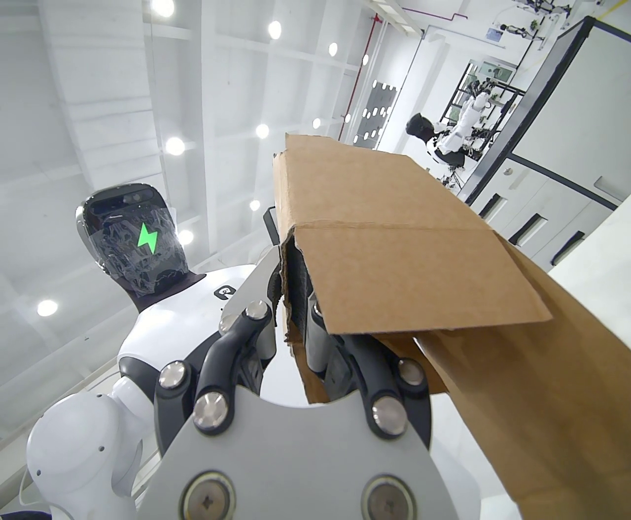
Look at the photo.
How much distance separates the camera from the spot at pixel 131,83, in feet? Tell me briefly. -> Roughly 8.5 ft.
How much distance separates the camera from the spot at pixel 186,168, in feet? Tell me briefly. -> Roughly 12.7 ft.
How much distance separates the camera from the spot at pixel 85,146, in feet? Tell me briefly. -> Roughly 8.2 ft.
How much distance separates the camera from the spot at pixel 355,82, in feet? Tell me briefly. -> Roughly 21.0 ft.
